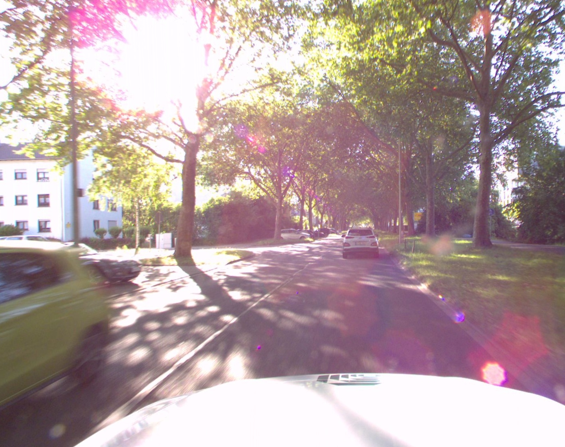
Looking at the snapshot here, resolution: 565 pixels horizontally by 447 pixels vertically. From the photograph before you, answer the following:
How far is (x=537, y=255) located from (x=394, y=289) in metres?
7.64

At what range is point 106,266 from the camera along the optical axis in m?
4.87

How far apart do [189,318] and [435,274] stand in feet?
21.4

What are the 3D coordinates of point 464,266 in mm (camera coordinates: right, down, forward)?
(5616, 1307, 11375)

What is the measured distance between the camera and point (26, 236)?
433 centimetres

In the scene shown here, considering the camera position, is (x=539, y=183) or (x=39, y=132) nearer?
(x=39, y=132)

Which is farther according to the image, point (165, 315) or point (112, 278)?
point (165, 315)

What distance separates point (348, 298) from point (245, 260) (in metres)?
11.8

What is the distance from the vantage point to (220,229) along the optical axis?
44164 millimetres

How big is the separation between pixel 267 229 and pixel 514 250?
46.1 m

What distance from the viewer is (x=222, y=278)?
12.9 m

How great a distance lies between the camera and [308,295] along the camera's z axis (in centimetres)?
887

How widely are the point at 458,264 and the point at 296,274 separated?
519cm

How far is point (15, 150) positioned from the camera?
20.0 m

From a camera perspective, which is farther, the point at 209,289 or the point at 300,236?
the point at 300,236

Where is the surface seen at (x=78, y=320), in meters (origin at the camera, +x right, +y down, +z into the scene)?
(-1.89, 0.91, 4.13)

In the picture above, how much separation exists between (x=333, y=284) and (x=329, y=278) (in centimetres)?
111

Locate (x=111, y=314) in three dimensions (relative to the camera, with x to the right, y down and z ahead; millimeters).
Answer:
(-1791, 971, 4625)

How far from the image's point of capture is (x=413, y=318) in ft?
20.5

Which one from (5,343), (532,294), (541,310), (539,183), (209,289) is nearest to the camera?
(5,343)

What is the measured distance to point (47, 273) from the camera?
4.00m

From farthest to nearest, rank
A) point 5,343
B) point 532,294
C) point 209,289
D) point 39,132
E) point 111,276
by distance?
1. point 39,132
2. point 209,289
3. point 532,294
4. point 111,276
5. point 5,343

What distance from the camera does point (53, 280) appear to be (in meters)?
4.06
